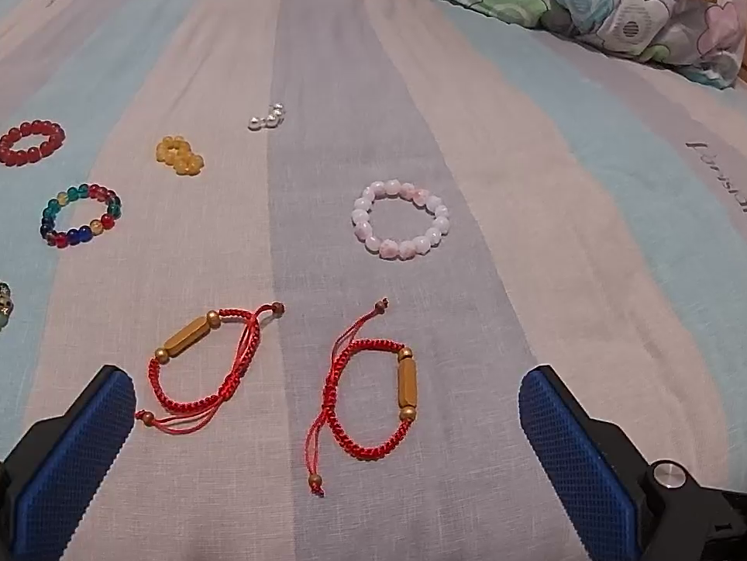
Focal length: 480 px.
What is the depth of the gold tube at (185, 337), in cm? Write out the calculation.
Actual span ≈ 3.0 cm
Opposite edges: (166, 352), (208, 321)
Span in pixels = √((208 − 166)² + (352 − 321)²) = 52 px
Distance from the camera = focal length × actual span / span in pixels = 480 × 3.0 / 52 = 27.7 cm
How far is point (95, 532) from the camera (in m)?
0.178
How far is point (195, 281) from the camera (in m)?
0.291
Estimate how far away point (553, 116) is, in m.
0.487
